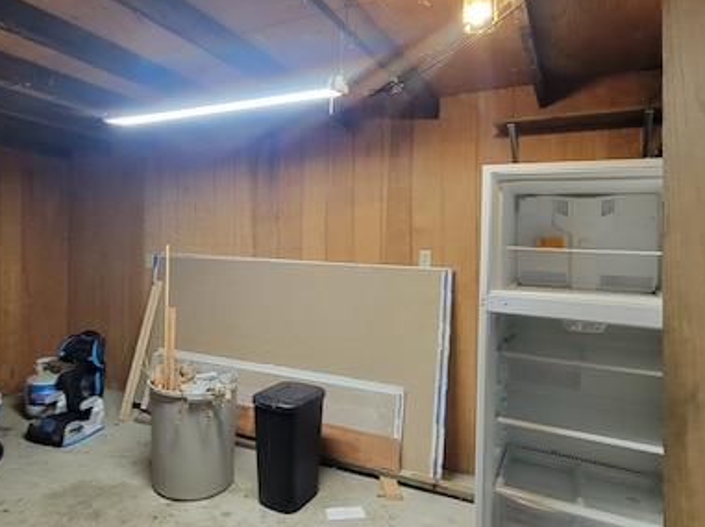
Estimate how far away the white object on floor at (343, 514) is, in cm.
260.7
